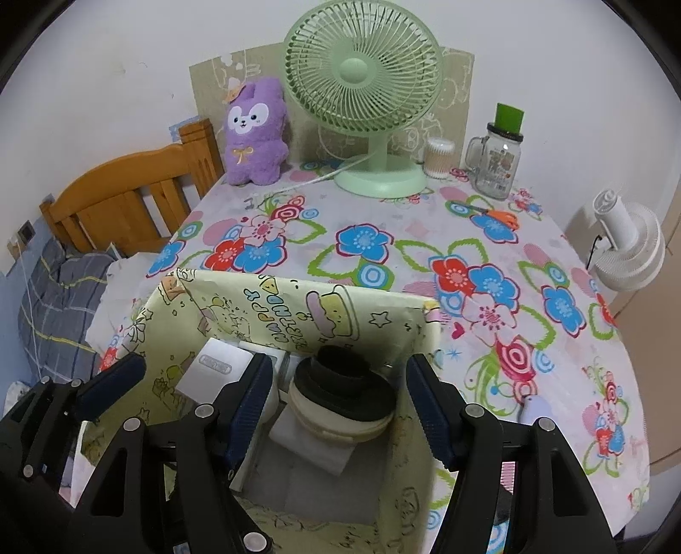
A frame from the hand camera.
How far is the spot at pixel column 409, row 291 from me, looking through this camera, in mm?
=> 274 millimetres.
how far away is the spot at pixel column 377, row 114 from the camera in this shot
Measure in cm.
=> 28.5 centimetres.
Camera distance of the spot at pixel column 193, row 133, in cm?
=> 42.8 centimetres.
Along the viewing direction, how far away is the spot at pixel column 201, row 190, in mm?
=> 539 millimetres.
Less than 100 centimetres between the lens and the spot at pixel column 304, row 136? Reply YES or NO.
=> YES.
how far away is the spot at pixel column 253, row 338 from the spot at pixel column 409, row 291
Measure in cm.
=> 16.6 centimetres.
